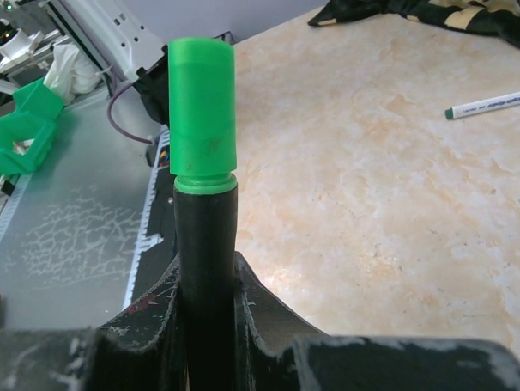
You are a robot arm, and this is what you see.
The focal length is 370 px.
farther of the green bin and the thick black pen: The green bin.
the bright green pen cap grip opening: 15 millimeters.
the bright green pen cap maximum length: 34 millimeters.
